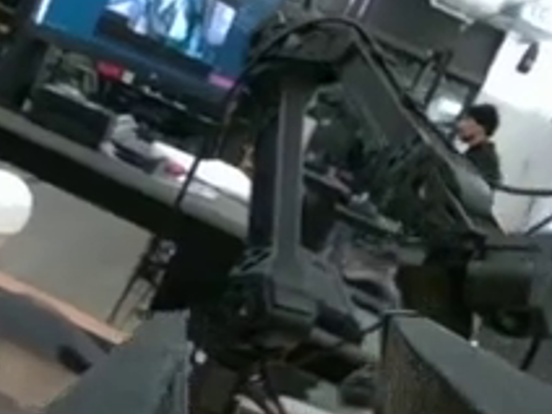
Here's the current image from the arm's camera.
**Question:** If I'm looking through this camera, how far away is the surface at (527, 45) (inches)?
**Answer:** 200.7

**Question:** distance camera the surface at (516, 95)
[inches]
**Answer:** 203.3

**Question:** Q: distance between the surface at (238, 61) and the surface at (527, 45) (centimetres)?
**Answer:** 386.8

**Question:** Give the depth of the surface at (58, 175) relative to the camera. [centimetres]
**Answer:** 111.2

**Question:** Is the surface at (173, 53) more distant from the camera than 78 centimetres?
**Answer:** yes

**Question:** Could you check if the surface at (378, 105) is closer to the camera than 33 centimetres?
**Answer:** no

